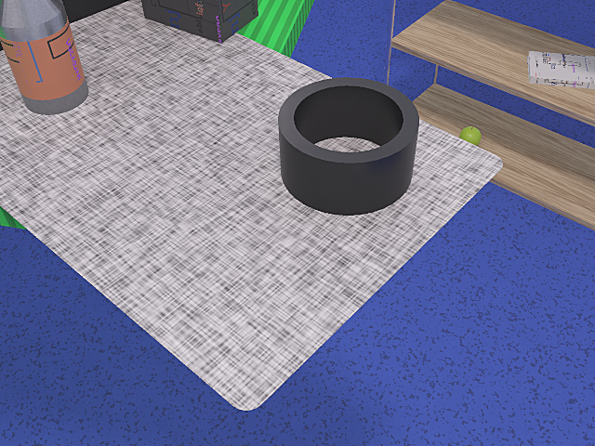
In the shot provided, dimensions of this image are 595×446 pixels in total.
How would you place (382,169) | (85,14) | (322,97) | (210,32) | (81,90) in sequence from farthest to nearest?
(85,14) > (210,32) > (81,90) > (322,97) > (382,169)

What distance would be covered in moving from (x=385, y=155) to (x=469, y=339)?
45.73 inches

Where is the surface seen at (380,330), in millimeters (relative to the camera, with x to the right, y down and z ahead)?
(191, 247, 1523)

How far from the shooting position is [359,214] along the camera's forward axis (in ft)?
1.51

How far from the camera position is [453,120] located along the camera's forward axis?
6.680ft

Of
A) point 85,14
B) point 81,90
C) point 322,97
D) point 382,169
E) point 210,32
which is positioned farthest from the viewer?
point 85,14

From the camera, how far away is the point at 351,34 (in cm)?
243.2

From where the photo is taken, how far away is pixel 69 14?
0.65m

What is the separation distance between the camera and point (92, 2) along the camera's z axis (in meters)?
0.66

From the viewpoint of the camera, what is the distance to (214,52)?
612mm

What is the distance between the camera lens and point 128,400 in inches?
55.58

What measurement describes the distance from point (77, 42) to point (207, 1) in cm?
13.6

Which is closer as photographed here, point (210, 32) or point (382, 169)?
point (382, 169)

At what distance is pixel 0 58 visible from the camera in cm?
61.4

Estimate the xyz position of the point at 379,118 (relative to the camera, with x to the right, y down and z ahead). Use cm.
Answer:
(6.2, -7.8, 49.6)

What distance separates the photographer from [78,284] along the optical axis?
163.7cm

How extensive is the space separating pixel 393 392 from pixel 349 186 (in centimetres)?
105.8

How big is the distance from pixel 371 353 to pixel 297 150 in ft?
3.64

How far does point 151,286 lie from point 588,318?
1.36m

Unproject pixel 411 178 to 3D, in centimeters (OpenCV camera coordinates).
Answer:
(8.3, -3.2, 48.2)

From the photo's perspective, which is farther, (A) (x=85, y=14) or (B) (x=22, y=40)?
(A) (x=85, y=14)

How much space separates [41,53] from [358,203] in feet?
0.89

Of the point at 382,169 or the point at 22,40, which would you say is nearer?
the point at 382,169
